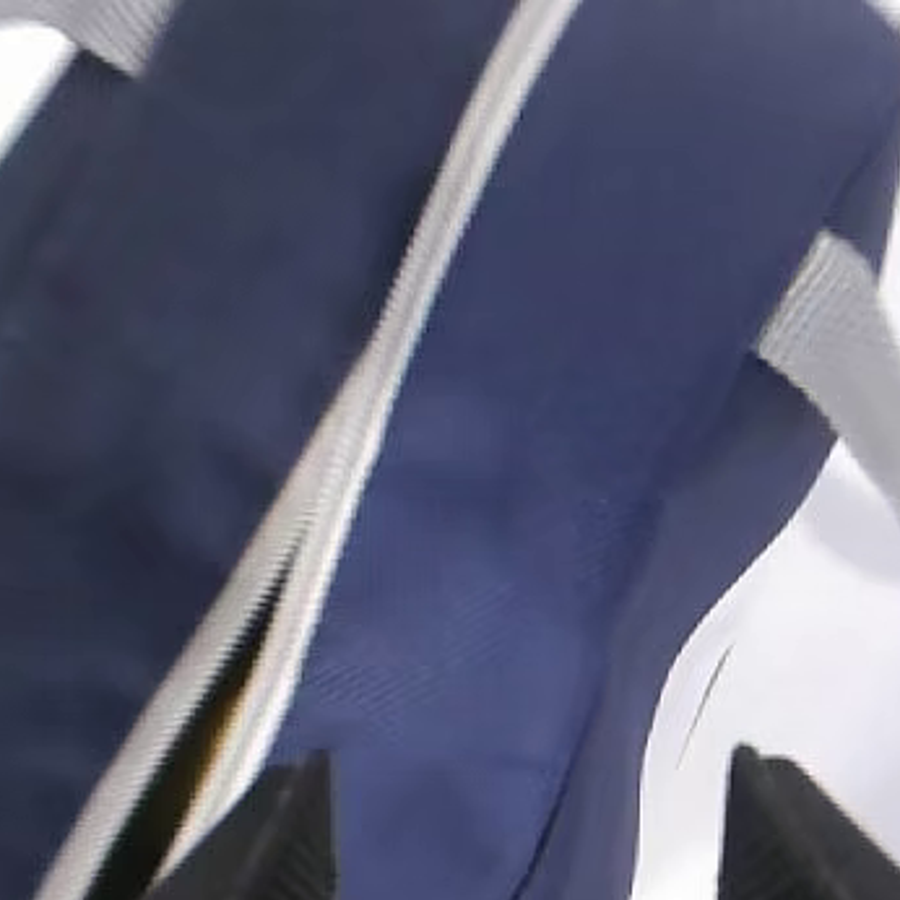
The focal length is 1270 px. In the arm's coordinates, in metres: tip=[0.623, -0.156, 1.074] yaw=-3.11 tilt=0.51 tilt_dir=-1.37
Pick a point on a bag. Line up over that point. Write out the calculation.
Bag: at (524, 266)
Spot straight below the gripper: (554, 789)
Offset right in the image ≈ -0.004 m
Offset up in the image ≈ 0.074 m
Image right, in the arm's axes = (cos(yaw), sin(yaw)) = (cos(-3.11), sin(-3.11)) = (-1.000, -0.032)
Image up, in the arm's axes = (-sin(yaw), cos(yaw)) = (0.032, -1.000)
Move = offset right × image right + offset up × image up = -0.004 × (-1.000, -0.032) + 0.074 × (0.032, -1.000) = (0.006, -0.074) m
Goal = tip + move = (0.623, -0.156) + (0.006, -0.074) = (0.629, -0.230) m
Length of the move = √(0.006² + (-0.074)²) = 0.074 m
Lined up to begin with (within 0.02 m)? 0.074 ≥ 0.02, so no
